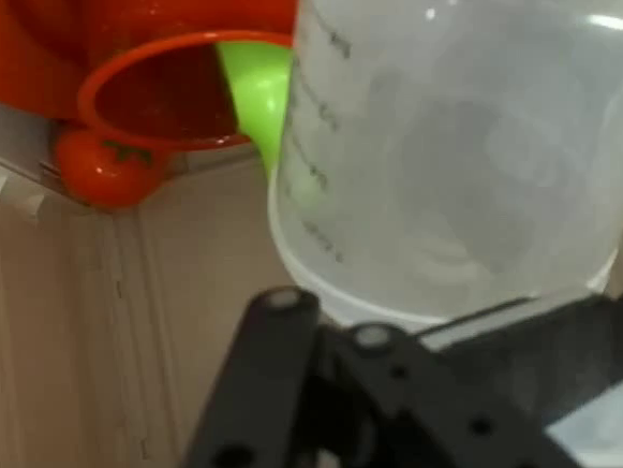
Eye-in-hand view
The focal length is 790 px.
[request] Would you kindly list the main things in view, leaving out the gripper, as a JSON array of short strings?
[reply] ["translucent container with measuring marks", "orange-red cup-like object", "bright green object", "red tomato"]
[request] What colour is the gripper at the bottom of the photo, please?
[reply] Mostly black.
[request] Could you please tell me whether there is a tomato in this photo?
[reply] Yes, there is.
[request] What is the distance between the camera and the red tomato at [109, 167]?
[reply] 449 mm
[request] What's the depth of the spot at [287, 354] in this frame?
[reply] 116 mm
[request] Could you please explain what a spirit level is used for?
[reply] A spirit level is used to check whether a surface is perfectly horizontal or vertical.
